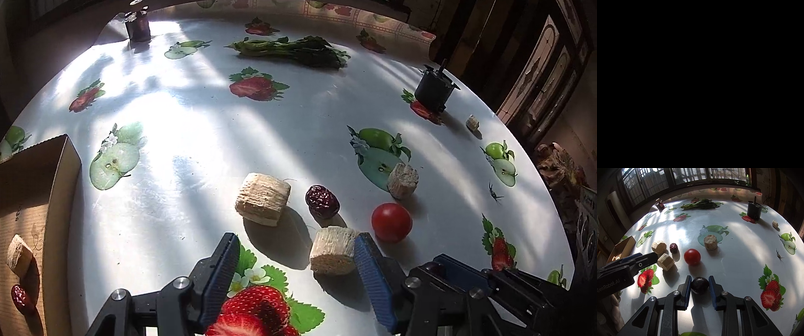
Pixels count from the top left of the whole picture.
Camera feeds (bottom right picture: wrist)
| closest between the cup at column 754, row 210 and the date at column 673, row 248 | date |
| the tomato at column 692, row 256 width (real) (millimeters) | 31 |
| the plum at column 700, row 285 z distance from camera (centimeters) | 10.5 |
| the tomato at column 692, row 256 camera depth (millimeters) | 134 |
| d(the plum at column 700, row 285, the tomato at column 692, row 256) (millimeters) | 51 |
